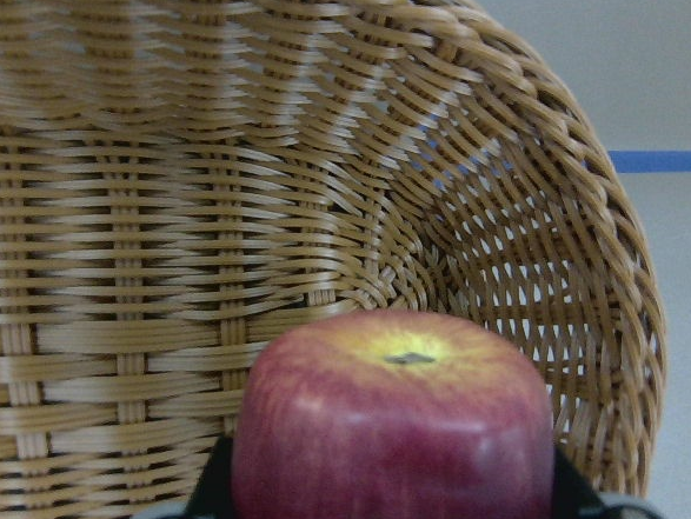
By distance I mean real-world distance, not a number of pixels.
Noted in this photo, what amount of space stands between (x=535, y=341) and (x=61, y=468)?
0.552 ft

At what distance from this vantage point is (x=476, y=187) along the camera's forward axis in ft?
0.632

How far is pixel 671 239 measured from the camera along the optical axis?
26.1cm

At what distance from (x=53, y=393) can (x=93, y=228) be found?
0.055m

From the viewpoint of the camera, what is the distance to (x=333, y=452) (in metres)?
0.132

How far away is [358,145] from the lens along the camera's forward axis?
196 millimetres

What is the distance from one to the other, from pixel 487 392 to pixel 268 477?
58 millimetres

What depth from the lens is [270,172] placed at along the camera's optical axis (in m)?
0.197

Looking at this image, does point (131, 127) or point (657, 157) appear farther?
point (657, 157)

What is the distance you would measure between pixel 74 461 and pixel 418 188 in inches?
5.96

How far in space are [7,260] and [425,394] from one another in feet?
0.440

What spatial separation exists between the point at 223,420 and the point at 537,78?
0.152 meters

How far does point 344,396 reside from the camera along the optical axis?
138 millimetres

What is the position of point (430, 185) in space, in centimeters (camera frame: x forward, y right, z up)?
(20.2, 3.1, 2.7)

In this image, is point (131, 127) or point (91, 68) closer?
point (91, 68)

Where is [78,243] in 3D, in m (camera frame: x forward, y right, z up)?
(0.177, -0.087, 0.005)

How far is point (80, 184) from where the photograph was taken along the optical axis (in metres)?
0.176

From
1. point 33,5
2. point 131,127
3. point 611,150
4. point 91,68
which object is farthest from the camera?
point 611,150

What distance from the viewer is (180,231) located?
0.186 meters

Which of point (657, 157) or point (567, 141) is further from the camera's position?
point (657, 157)

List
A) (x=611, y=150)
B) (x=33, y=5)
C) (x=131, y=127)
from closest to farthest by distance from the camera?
(x=33, y=5) → (x=131, y=127) → (x=611, y=150)

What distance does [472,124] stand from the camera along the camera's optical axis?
0.177 m

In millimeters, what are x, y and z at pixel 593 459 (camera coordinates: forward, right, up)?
(182, 82, -66)
